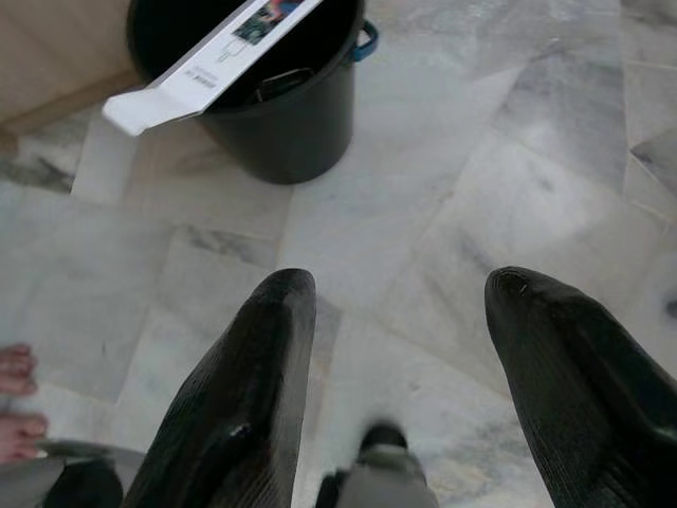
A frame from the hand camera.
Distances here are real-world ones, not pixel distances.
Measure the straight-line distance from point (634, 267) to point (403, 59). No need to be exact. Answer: About 56 cm.
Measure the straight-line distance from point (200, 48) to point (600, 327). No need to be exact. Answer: About 55 cm.
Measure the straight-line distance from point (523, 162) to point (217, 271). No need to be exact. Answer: About 58 cm.
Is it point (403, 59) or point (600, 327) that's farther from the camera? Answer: Point (403, 59).
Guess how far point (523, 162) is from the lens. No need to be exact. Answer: About 77 cm.
